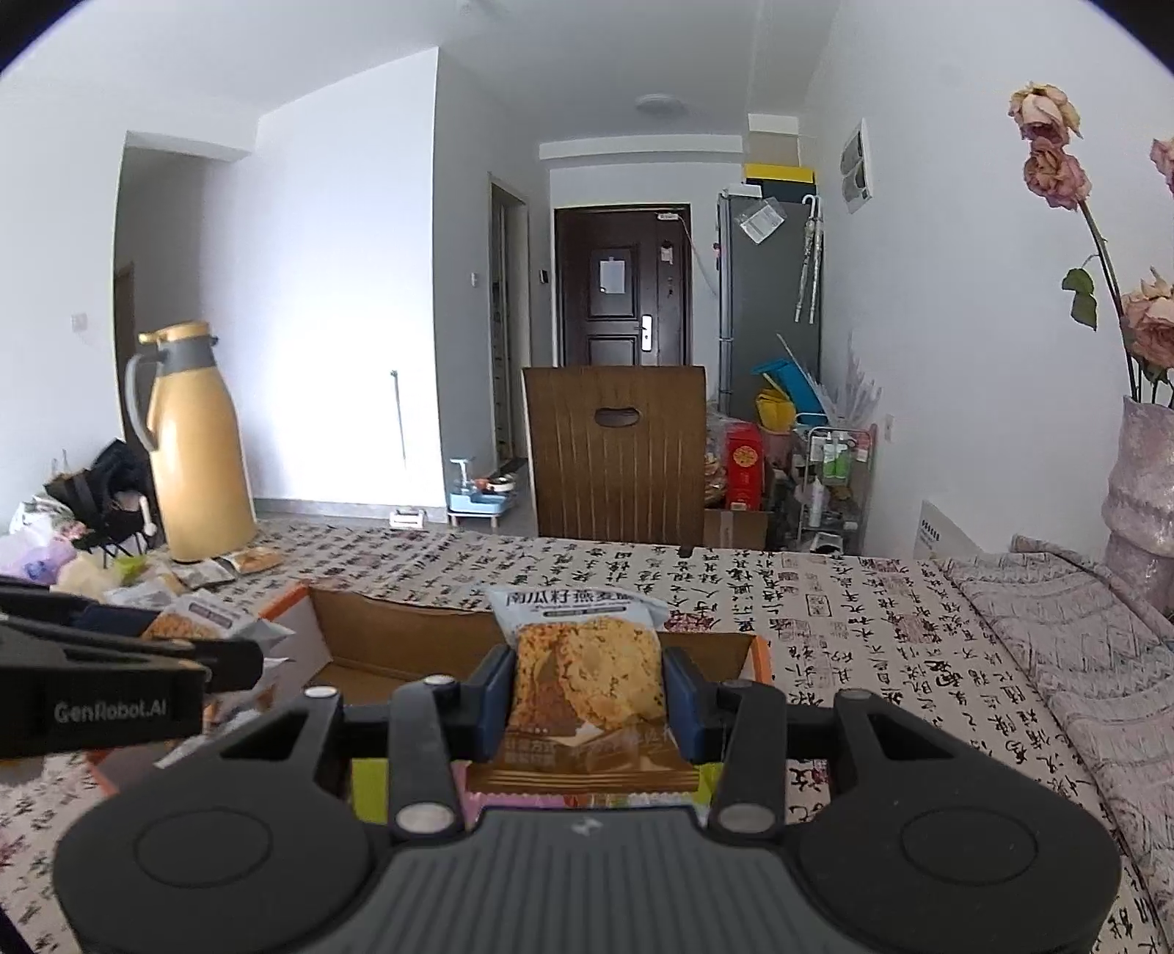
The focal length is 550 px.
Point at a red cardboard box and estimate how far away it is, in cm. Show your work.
Position in the image: (743, 442)
Opposite edges: (744, 509), (745, 422)
Size in the image = √((745 - 744)² + (509 - 422)²) = 87 px
Physical size ≈ 30.3 cm
Depth = focal length × physical size / size in the image = 550 × 30.3 / 87 = 191.6 cm
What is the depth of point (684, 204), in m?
3.889
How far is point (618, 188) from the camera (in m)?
3.924
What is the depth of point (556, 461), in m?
1.124
